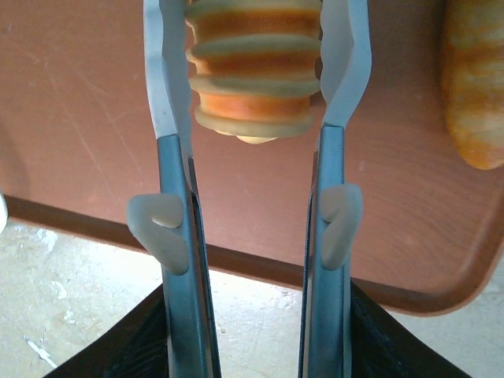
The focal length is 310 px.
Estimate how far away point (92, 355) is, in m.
0.056
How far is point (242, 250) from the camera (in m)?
0.195
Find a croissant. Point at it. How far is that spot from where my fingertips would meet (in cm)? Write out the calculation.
Where the fingertips would meet: at (256, 292), depth ≈ 9.6 cm
Croissant: at (254, 53), depth ≈ 12.7 cm
Forward = object depth − fingertip depth = 12.7 − 9.6 = 3.1 cm
Right of the fingertips ≈ 0.0 cm
Down from the fingertips ≈ -8.8 cm
Straight-line distance = √(forward² + right² + down²) = √(3.1² + 0.0² + (-8.8)²) = 9.3 cm
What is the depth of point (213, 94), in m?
0.137
